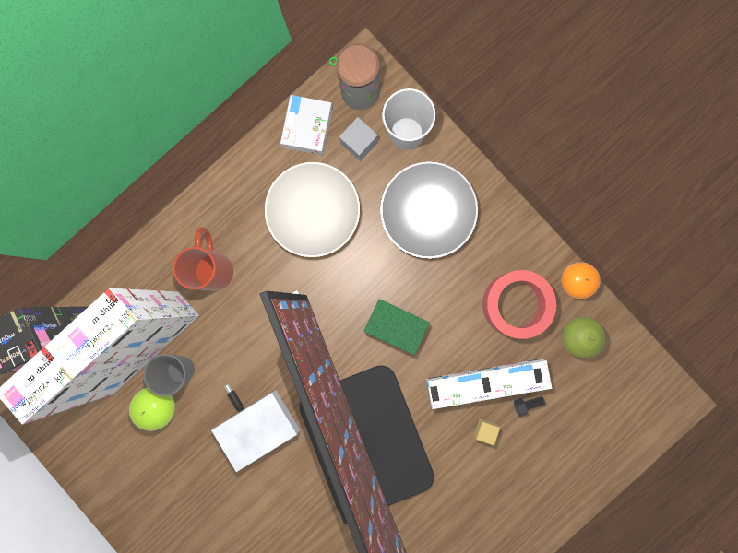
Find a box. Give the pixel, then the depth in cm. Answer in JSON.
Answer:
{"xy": [306, 124], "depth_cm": 100.6}

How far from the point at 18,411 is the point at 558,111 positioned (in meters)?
1.494

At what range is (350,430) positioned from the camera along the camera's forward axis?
82.7 cm

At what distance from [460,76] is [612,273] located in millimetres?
697

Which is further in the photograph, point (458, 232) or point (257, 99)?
point (257, 99)

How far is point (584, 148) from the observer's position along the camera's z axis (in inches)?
66.63

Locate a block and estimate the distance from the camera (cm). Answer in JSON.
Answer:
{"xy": [359, 139], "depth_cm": 98.7}

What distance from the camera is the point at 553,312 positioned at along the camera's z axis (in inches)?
37.92

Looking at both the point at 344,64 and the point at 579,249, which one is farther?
the point at 579,249

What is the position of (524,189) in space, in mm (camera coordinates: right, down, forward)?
(435, -244, 1692)

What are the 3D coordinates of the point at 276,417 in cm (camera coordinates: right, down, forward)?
(-15.0, 22.9, 97.7)

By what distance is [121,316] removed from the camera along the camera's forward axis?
2.519 feet

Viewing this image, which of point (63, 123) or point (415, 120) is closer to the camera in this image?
point (415, 120)

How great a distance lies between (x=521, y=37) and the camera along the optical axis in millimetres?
1711

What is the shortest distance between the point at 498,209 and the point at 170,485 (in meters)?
0.722

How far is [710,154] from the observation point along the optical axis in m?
1.682

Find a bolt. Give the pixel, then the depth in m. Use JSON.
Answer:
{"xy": [527, 405], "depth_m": 0.987}

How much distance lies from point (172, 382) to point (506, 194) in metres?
0.644

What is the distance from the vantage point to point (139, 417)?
0.958 meters

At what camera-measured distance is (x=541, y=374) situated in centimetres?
97.0
